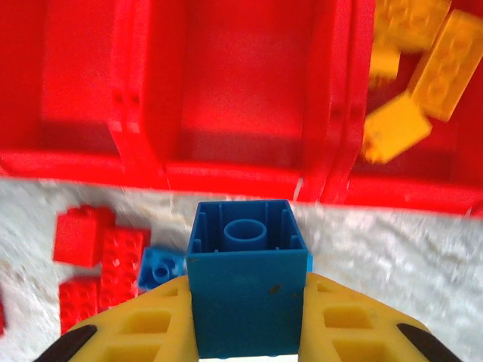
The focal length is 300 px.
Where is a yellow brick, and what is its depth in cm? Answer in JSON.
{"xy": [398, 124], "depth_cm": 20.1}
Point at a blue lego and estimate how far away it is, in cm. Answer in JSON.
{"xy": [247, 258], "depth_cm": 7.7}
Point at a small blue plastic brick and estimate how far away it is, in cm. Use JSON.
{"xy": [161, 264], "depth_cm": 22.6}
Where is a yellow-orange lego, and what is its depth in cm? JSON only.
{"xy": [411, 23], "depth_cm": 20.7}
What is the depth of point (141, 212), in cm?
24.9
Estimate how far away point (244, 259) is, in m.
0.077
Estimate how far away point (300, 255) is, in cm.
7.7
